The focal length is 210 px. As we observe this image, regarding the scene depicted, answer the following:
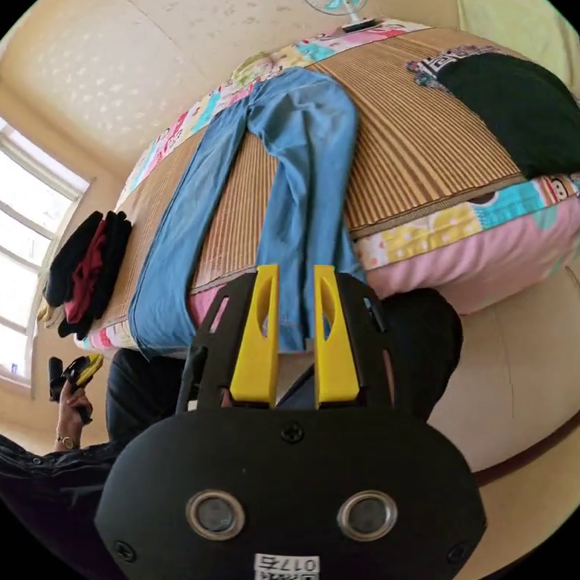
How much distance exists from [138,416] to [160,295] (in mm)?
381

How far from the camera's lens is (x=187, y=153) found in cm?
65.4

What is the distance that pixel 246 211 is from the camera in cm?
33.7

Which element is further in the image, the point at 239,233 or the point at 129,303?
the point at 129,303

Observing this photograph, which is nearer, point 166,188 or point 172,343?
point 172,343

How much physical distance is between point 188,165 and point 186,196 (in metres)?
0.202

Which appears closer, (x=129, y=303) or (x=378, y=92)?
(x=378, y=92)

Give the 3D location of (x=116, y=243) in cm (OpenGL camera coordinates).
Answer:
(-67.8, 16.6, -63.5)

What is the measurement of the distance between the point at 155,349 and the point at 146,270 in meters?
0.206

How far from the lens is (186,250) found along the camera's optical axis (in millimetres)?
379

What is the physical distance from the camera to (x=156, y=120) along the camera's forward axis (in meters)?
1.130

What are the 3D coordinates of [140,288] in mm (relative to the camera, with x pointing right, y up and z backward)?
(-386, -2, -462)

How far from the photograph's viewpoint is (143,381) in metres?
0.501

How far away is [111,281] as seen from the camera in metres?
0.601

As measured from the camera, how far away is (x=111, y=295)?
0.610 m

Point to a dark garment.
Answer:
(529,117)

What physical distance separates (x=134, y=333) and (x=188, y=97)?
167.3cm

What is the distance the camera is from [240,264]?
11.84 inches
